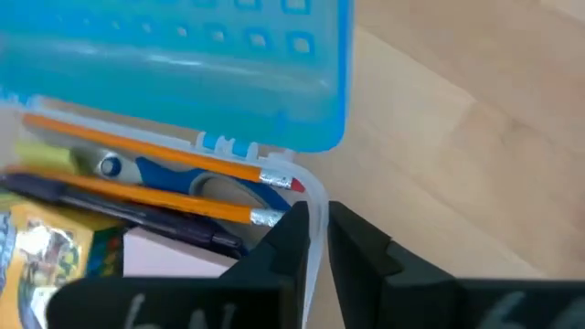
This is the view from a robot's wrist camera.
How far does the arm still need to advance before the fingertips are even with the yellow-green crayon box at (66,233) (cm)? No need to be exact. 2
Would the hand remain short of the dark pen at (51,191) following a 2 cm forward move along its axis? Yes
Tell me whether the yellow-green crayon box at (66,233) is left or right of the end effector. left
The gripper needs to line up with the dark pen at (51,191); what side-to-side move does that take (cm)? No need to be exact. left: 13
